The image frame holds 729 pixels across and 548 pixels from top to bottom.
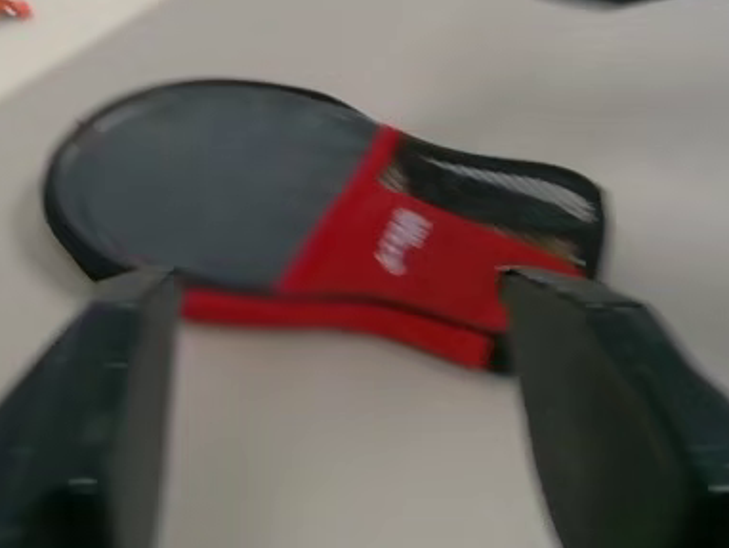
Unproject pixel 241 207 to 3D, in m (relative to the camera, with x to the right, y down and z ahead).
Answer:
(-0.060, -0.032, 0.358)

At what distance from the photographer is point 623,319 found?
0.08 m

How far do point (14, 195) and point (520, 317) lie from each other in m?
0.34

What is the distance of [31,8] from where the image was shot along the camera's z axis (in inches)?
20.32

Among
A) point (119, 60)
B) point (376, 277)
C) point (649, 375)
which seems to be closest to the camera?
point (649, 375)

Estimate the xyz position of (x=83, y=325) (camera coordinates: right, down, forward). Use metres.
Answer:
(-0.029, 0.005, 0.074)

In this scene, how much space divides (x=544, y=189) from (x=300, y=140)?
12.7 cm

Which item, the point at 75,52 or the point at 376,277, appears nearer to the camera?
the point at 376,277

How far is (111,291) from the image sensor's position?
8.3cm

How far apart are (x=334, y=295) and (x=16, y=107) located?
9.99 inches

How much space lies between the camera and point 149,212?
35.1 cm

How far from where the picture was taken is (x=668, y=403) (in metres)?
0.07

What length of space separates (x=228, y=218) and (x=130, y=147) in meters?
0.08

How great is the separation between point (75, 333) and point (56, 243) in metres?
0.29

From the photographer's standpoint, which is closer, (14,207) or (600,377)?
(600,377)

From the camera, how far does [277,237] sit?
13.47 inches

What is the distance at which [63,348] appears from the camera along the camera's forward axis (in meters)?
0.07

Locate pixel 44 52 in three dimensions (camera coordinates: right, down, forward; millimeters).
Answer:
(-215, -149, 475)

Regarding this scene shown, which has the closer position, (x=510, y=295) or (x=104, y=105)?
(x=510, y=295)

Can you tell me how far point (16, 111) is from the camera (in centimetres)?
42.4

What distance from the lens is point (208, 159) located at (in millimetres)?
384

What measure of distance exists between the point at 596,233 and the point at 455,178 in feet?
0.23

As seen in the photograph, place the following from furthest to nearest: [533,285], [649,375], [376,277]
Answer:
[376,277] > [533,285] > [649,375]
